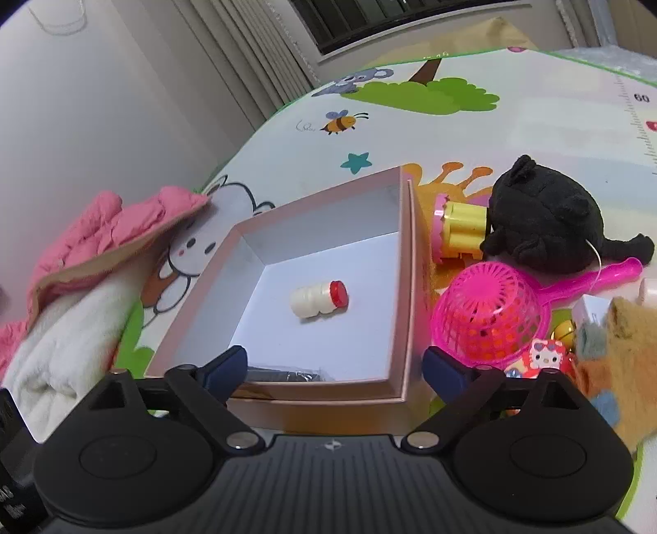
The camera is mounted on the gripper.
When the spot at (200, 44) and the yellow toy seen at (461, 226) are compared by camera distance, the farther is the spot at (200, 44).
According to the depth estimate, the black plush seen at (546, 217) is 14.3cm from the camera.
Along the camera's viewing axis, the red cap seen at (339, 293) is 24.2cm out.
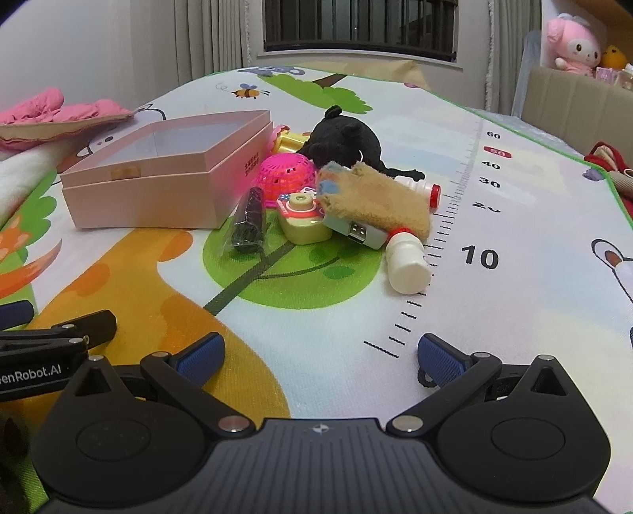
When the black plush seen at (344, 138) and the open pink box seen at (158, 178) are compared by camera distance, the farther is the black plush.
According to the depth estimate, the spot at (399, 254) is 17.3cm from the camera.
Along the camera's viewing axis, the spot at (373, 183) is 21.6cm out.
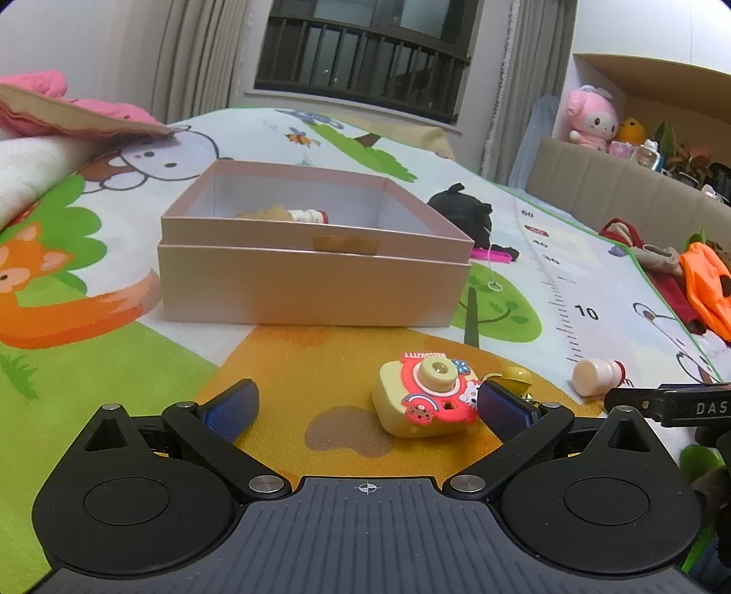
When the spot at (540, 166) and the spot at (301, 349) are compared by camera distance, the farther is the spot at (540, 166).
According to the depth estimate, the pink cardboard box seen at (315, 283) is 19.8cm from the camera.
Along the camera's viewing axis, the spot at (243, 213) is 33.6cm out.
